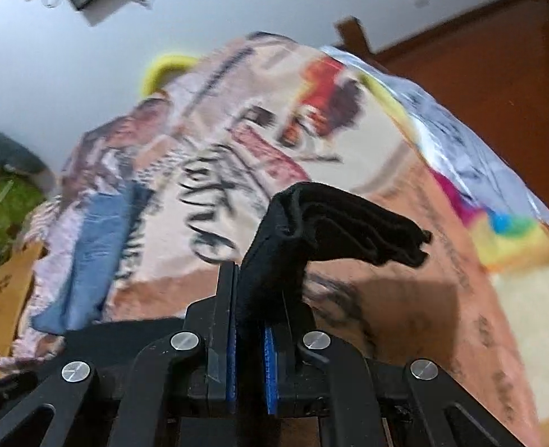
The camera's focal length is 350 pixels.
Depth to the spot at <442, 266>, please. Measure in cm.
I'd estimate 26.4 centimetres.

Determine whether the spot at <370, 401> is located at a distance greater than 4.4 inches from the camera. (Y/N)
N

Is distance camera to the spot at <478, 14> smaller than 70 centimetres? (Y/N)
N

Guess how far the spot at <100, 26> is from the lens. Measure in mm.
About 1206 millimetres.

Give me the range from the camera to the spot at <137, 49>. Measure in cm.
Approximately 132.2 centimetres.

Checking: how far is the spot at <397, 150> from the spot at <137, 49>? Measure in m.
Approximately 1.387 metres.

